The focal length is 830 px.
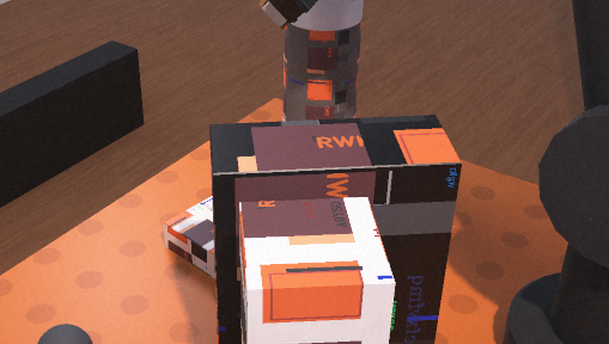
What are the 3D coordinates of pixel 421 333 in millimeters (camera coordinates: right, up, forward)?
(78, -108, 566)

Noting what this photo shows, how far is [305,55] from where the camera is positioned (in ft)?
2.657

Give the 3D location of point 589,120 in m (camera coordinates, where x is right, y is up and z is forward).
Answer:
(0.167, 0.031, 0.506)

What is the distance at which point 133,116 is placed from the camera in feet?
8.106

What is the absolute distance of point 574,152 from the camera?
0.521 m

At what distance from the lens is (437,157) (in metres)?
0.499

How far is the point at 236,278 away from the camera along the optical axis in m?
0.521

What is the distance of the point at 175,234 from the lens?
728 mm

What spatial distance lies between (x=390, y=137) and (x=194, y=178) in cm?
36.9

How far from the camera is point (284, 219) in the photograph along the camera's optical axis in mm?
433

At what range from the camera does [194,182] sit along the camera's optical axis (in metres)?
0.840

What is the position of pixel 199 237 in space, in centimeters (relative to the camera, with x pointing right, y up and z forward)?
(-9.1, -5.6, 71.7)

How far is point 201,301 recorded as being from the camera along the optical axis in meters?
0.689
